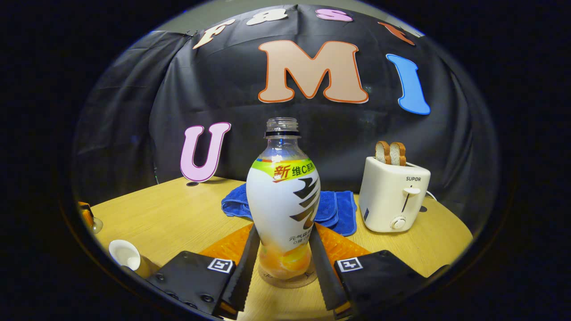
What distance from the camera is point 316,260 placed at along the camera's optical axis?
0.085 m

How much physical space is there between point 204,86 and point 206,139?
12.62 inches

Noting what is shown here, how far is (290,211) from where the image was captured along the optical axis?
0.315ft

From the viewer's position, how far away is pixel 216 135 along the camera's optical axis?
559 millimetres

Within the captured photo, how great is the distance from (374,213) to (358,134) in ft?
0.997

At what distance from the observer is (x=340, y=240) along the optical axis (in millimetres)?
100

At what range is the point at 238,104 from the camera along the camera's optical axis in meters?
0.543

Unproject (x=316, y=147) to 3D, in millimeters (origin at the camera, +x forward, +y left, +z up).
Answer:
(479, -104, 63)

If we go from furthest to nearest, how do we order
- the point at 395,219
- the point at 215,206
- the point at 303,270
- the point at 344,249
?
the point at 215,206, the point at 395,219, the point at 303,270, the point at 344,249

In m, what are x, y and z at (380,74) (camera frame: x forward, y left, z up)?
(0.333, -0.343, 0.369)

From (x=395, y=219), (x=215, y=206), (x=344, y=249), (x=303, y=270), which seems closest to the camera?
(x=344, y=249)

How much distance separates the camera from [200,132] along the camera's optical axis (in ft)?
1.962

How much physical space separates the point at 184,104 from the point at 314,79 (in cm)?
66.2

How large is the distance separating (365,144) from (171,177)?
983mm

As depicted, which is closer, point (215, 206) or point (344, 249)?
point (344, 249)

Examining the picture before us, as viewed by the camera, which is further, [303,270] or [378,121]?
[378,121]

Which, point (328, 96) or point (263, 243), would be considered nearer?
point (263, 243)

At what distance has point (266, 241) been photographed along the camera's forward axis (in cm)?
11.0

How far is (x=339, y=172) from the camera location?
471mm

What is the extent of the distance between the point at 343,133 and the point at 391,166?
0.857 ft

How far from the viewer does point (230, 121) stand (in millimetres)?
565

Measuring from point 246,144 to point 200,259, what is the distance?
54.7 centimetres

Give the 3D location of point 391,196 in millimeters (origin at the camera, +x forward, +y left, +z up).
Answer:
(199, -188, -66)
